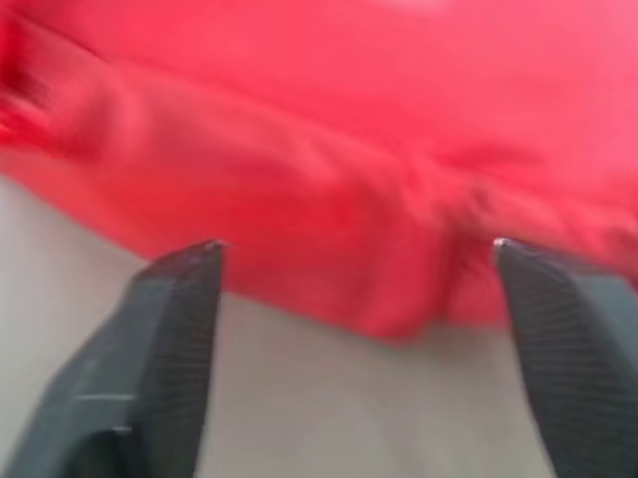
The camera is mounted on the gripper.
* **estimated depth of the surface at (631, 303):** 7.1 centimetres
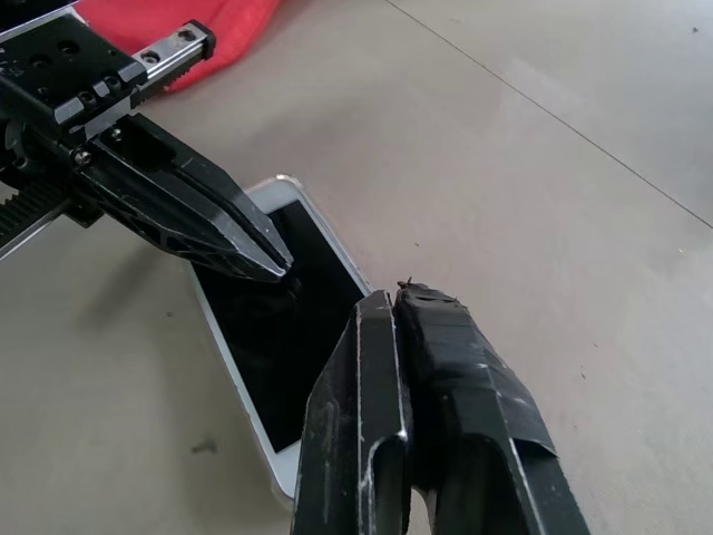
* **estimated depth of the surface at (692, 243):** 16.4 centimetres
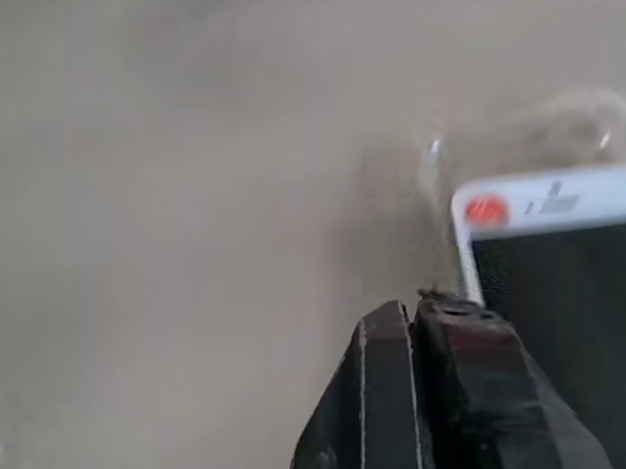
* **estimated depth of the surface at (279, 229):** 17.2 centimetres
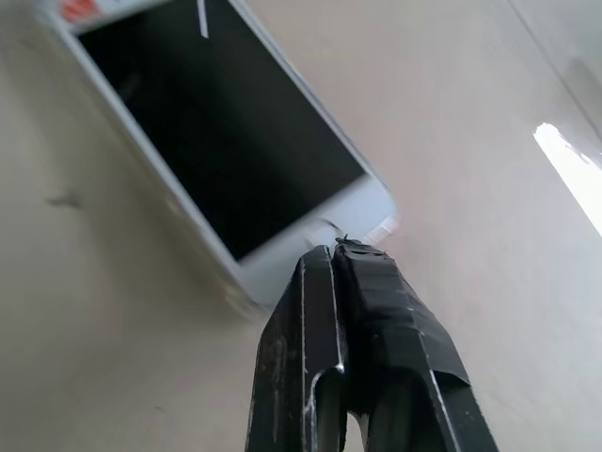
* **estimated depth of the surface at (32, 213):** 10.6 centimetres
